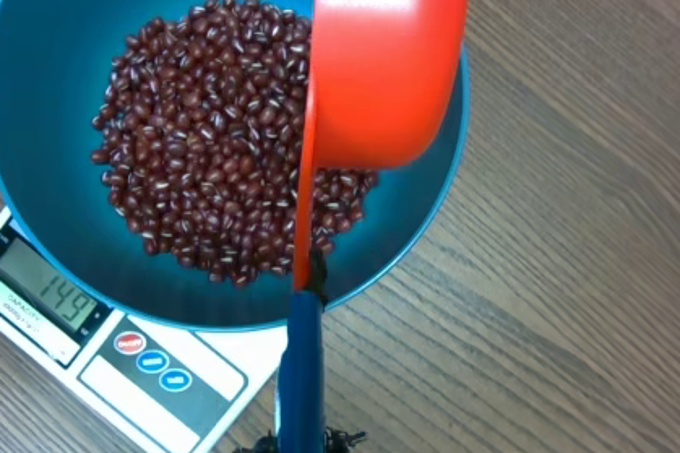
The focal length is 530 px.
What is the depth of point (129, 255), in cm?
20.3
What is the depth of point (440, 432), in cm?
27.6
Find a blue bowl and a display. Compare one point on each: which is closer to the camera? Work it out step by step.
Blue bowl: at (62, 25), depth ≈ 20.2 cm
Display: at (21, 267), depth ≈ 25.5 cm
Compare the depths: 20.2 < 25.5
Closer to the camera: blue bowl
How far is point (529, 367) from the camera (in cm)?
27.9
